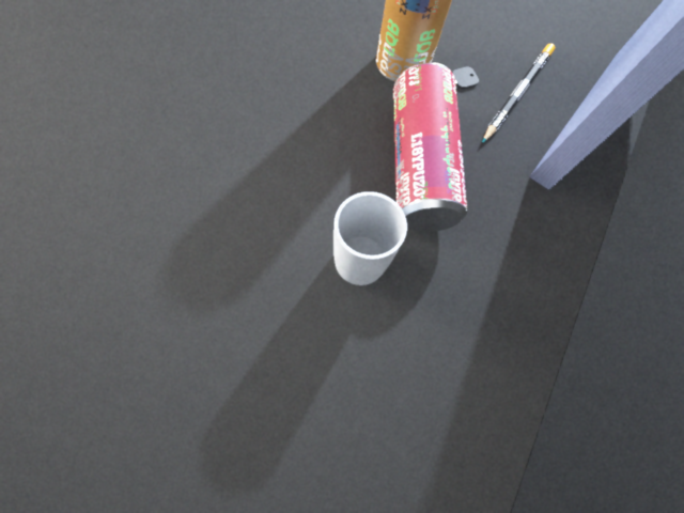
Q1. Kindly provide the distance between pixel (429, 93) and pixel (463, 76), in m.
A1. 0.098

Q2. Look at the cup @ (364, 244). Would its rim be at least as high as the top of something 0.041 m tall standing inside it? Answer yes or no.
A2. Yes.

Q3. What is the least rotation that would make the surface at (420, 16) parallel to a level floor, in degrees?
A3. 90

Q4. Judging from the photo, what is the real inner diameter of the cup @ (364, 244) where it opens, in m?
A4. 0.042

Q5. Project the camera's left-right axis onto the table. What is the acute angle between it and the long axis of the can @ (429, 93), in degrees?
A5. 89

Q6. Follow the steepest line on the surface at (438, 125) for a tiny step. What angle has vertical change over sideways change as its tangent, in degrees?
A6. 5

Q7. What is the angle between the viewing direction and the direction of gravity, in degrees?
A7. 20

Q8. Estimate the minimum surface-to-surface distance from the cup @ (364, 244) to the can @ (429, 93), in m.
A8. 0.018

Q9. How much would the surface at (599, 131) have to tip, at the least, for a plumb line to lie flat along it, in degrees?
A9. 0

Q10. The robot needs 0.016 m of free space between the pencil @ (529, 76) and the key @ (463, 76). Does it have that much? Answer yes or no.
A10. Yes.

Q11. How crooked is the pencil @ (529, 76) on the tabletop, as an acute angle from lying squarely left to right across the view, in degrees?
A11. 54

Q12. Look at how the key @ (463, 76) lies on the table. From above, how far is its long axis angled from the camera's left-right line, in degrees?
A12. 20

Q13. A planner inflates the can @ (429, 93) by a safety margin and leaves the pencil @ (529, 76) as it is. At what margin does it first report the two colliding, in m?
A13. 0.035

